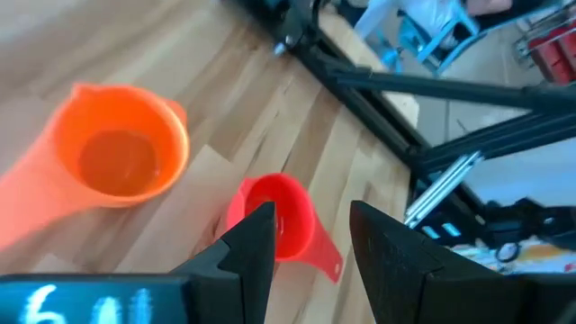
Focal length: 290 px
What is the projected distance from the fingertips to the orange cup at 104,158 along the approach direction?
[a] 3.2cm
[b] 12.6cm
[c] 25.2cm
[d] 6.3cm
Answer: b
gripper has to go right for the orange cup at 104,158?
[a] Yes
[b] No
Answer: b
